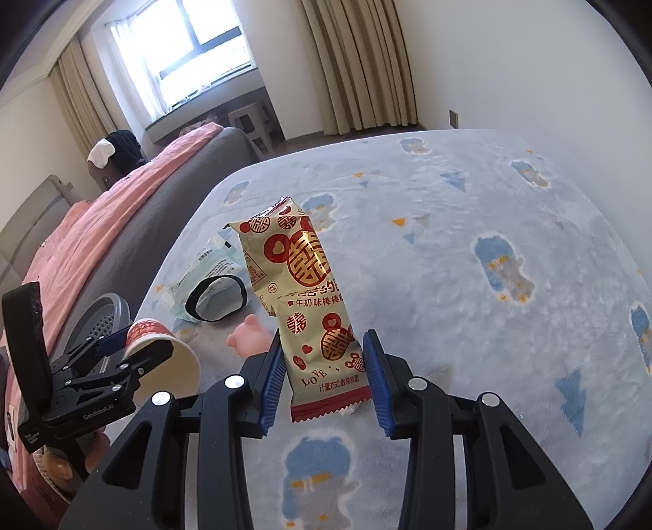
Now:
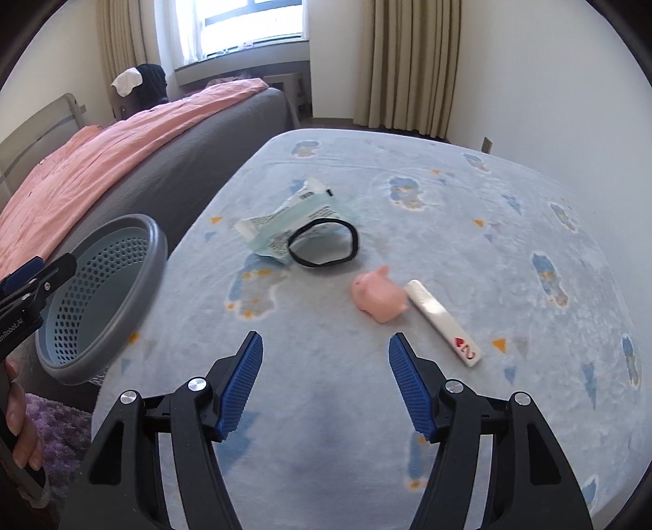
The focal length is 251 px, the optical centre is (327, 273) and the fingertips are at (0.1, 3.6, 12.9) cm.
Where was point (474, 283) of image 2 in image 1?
[377, 306]
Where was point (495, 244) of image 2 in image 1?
[418, 244]
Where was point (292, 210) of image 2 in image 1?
[192, 274]
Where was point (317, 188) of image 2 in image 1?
[217, 243]
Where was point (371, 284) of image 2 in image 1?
[239, 336]
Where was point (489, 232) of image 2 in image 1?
[411, 231]
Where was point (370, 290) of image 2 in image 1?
[238, 342]
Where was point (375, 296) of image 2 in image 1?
[242, 347]
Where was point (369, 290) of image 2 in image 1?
[238, 342]
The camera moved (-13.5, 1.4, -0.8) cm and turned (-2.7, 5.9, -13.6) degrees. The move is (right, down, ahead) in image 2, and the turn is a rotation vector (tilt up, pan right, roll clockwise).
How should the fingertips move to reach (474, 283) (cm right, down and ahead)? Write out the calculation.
Same point in image 1: (377, 306)
Lens distortion: too large to triangulate
Depth ≈ 22.0 cm
Right of the camera ≈ 14.9 cm
Down from the camera ≈ 1.1 cm
From the fingertips = (right, down, depth) - fingertips = (14.9, 1.1, 22.0) - (0.1, 3.6, 12.9) = (14.8, -2.5, 9.1) cm
Between the fingers? no
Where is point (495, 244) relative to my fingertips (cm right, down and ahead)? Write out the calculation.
Same point in image 1: (418, 244)
Lens distortion: too large to triangulate
Depth ≈ 25.6 cm
Right of the camera ≈ 20.8 cm
Down from the camera ≈ -3.5 cm
From the fingertips = (right, down, depth) - fingertips = (20.8, -3.5, 25.6) - (0.1, 3.6, 12.9) = (20.7, -7.1, 12.7) cm
Between the fingers? no
